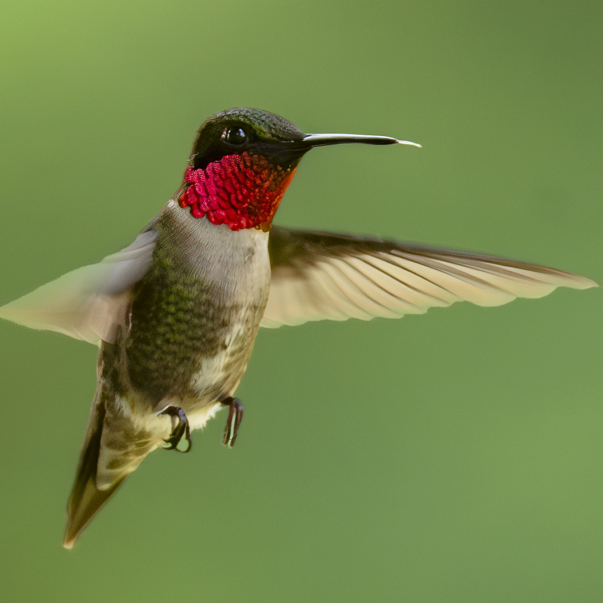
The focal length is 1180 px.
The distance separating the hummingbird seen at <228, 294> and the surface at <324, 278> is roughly 42 millimeters.
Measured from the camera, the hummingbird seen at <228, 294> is 162 millimeters away.
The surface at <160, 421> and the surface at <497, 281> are 56 millimeters apart.
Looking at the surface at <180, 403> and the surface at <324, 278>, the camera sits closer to the surface at <180, 403>.
